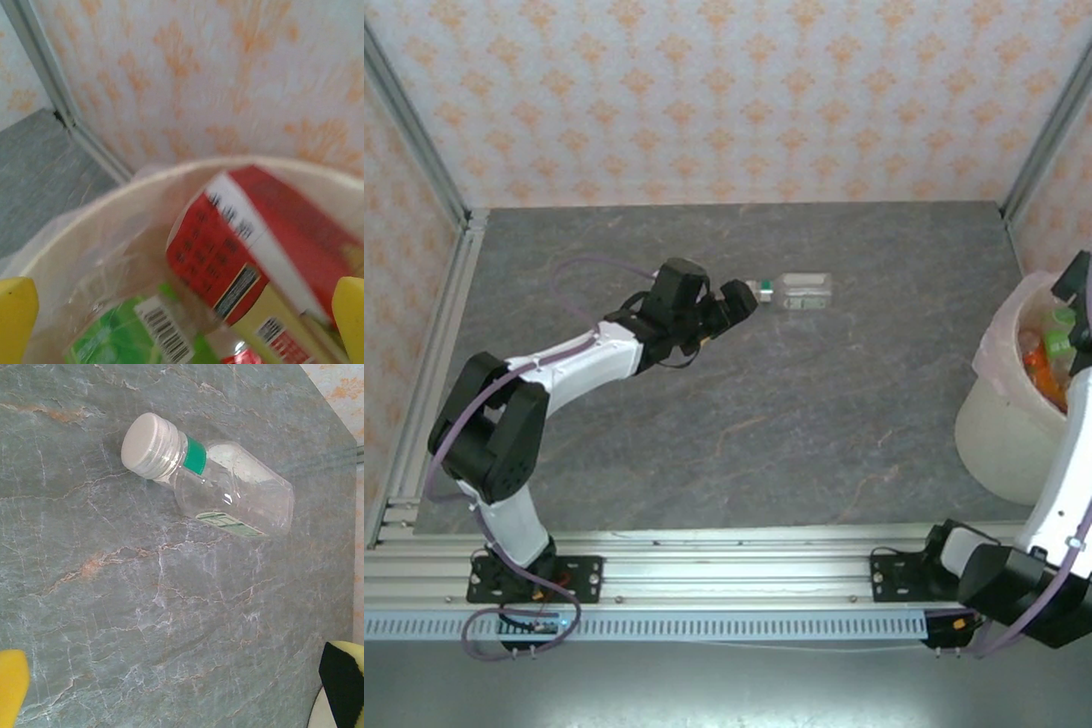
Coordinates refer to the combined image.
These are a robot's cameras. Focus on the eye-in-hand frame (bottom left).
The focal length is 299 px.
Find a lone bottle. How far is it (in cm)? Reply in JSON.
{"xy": [233, 493], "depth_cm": 22.1}
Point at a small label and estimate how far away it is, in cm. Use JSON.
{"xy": [229, 522], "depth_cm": 25.0}
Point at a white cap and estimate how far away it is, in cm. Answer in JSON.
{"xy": [150, 446], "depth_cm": 18.4}
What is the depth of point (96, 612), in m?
0.203
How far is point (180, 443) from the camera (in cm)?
19.6
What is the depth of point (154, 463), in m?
0.191
